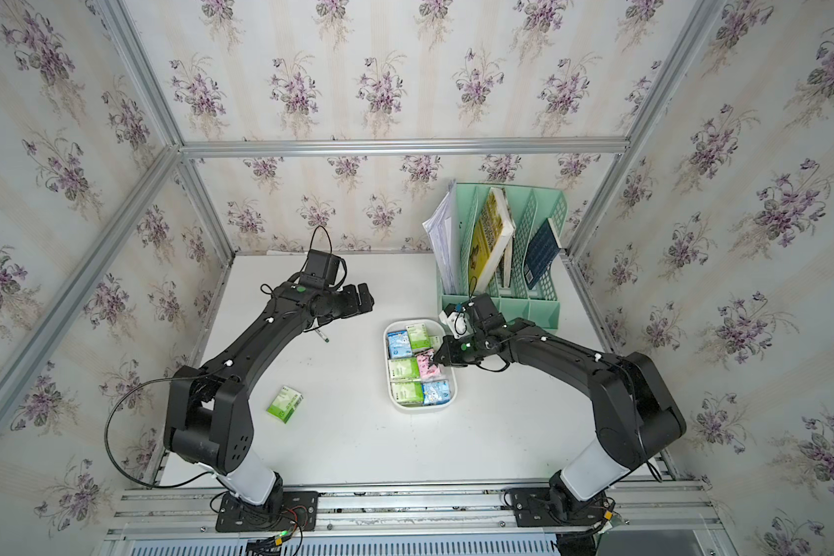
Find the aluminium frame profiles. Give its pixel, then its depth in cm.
(148, 193), 81.0 cm
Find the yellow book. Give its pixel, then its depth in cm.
(498, 225), 93.0 cm
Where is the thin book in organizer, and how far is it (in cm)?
(508, 254), 102.8 cm
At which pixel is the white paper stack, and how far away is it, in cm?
(442, 225), 89.3 cm
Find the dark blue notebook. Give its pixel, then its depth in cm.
(546, 246), 105.4 cm
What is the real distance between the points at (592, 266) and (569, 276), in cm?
8.9
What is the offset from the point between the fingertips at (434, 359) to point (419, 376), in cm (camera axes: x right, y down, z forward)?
-3.6, 4.1, -0.7
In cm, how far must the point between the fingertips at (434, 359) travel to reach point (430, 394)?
8.3
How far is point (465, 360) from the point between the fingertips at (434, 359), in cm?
11.4
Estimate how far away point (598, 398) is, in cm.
47.3
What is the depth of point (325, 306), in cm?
67.3
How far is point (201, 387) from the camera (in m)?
0.475
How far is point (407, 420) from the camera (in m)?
0.873
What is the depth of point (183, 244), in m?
1.031
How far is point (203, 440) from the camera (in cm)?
45.5
